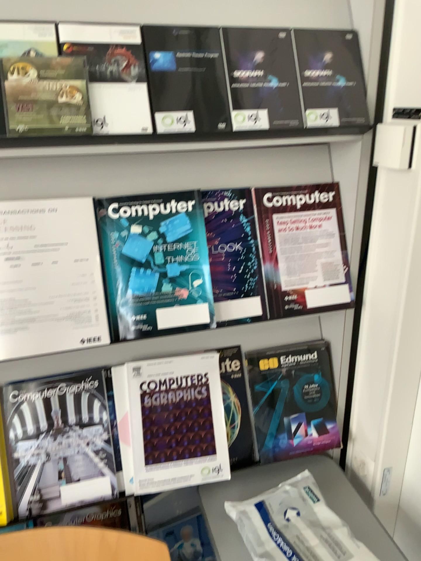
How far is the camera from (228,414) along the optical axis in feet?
3.57

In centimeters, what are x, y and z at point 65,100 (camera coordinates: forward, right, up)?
(73, -23, 27)

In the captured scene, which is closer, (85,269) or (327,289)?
(85,269)

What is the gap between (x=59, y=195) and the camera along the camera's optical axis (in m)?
0.87

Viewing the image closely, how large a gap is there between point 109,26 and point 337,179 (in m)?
0.54

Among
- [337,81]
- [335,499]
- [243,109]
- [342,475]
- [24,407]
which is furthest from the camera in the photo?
[342,475]

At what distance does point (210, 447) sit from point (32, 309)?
0.50 m

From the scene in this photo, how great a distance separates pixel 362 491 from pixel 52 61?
1.11m

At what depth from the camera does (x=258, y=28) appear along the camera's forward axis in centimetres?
85

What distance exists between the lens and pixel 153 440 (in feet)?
3.33

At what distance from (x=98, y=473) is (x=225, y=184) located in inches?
26.4

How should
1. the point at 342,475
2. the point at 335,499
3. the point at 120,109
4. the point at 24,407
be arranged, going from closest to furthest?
the point at 120,109, the point at 24,407, the point at 335,499, the point at 342,475

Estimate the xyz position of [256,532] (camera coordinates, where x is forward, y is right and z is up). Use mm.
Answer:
(921, 93, -510)

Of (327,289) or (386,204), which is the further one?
(327,289)

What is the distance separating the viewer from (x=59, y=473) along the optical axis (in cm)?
98

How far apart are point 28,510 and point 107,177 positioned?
693 millimetres

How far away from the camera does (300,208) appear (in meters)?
0.99

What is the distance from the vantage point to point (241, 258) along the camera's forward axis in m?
0.95

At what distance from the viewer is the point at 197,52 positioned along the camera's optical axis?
806 mm

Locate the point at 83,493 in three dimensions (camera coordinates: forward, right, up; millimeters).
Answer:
(986, -267, -462)

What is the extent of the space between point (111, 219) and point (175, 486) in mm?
602

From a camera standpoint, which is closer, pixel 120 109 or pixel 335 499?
pixel 120 109

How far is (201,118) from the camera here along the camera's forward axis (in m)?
0.80
